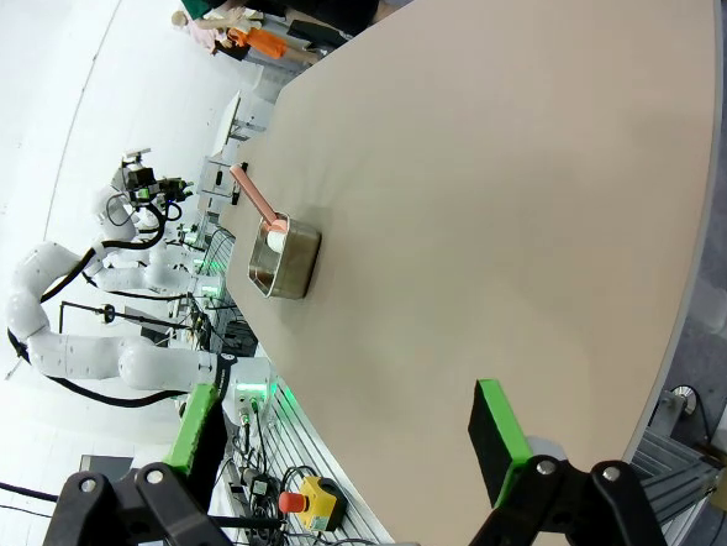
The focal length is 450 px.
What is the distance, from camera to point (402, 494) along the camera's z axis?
1.176ft

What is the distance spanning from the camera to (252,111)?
171.14 inches

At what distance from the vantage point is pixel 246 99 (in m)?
4.38

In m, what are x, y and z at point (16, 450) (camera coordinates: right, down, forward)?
(-3.340, 1.711, 3.133)

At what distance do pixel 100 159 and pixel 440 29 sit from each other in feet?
15.14

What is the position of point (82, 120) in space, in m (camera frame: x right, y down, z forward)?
(-2.926, -1.596, 3.831)

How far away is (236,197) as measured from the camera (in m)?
2.59

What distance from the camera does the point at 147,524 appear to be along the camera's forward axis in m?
0.10

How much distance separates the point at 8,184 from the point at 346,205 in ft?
15.63

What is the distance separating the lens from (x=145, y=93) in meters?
4.11

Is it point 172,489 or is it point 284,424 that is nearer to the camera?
point 172,489

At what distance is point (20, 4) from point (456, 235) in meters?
5.52

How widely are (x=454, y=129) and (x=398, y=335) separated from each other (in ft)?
0.68

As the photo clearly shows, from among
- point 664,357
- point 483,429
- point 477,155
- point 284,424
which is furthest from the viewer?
point 284,424

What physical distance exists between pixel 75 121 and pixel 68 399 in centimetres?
306.7

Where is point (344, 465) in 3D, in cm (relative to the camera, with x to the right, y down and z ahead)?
(-1.9, 20.7, 45.3)

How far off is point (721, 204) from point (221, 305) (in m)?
2.10

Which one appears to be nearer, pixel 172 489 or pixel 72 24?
pixel 172 489

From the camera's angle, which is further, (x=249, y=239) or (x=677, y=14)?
(x=249, y=239)

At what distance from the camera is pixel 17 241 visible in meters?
3.69

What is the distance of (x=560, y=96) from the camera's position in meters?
0.30

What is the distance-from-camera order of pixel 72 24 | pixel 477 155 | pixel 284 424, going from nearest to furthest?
1. pixel 477 155
2. pixel 284 424
3. pixel 72 24

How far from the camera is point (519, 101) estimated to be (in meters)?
0.34
